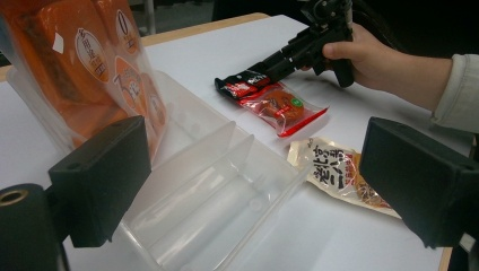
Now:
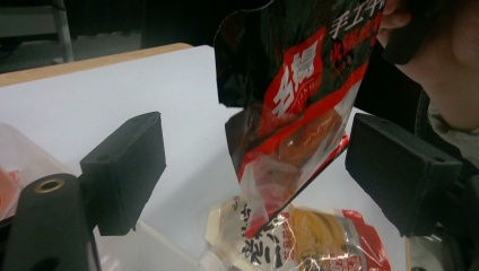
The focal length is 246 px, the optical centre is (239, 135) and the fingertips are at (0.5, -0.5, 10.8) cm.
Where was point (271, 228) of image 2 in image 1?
[336, 164]
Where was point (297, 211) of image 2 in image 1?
[358, 155]
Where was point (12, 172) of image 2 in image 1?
[168, 103]
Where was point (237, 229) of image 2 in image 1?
[310, 160]
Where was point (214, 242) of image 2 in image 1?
[293, 164]
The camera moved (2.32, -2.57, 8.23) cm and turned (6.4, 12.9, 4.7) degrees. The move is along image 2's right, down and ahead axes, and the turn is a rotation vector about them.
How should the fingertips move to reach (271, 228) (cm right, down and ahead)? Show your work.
In image 1: (336, 164)
Lens distortion: small
With the camera's turn undone = (336, 164) rotated by (-6.4, -12.9, -4.7) degrees = (280, 184)
Shift in y = 184 - 228 = -44 px
Pixels from centre = 184 - 135 = 49 px
Depth = (focal length * move down - pixels from centre * move ahead) / shift = (246 * (-2.57) - 49 * 8.23) / (-44) = (-632.22 - 403.27) / (-44) = -1035.49 / (-44) = 23.5 cm
Right of the camera = (x - centre x) * depth / focal length = (271 - 239) * 23.5 / 246 = 3.1 cm
Down from the camera = (y - centre y) * depth / focal length = (228 - 135) * 23.5 / 246 = 8.9 cm
From the fingertips = (right, down, depth) - fingertips = (3.1, 8.9, 23.5) - (0.5, -0.5, 10.8) = (2.6, 9.4, 12.7) cm
Would closing now pinch that exact spot? no
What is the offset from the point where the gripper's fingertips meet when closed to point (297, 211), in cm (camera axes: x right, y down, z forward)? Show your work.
In image 1: (358, 155)
Lens distortion: small
With the camera's turn undone = (358, 155) rotated by (-6.4, -12.9, -4.7) degrees = (299, 173)
Shift in y = 173 - 211 = -38 px
Pixels from centre = 173 - 135 = 38 px
Depth = (focal length * move down - pixels from centre * move ahead) / shift = (246 * (-2.57) - 38 * 8.23) / (-38) = (-632.22 - 312.74) / (-38) = -944.96 / (-38) = 24.9 cm
Right of the camera = (x - centre x) * depth / focal length = (297 - 239) * 24.9 / 246 = 5.9 cm
Down from the camera = (y - centre y) * depth / focal length = (211 - 135) * 24.9 / 246 = 7.7 cm
From the fingertips = (right, down, depth) - fingertips = (5.9, 7.7, 24.9) - (0.5, -0.5, 10.8) = (5.4, 8.2, 14.1) cm
Would closing now pinch that exact spot? no
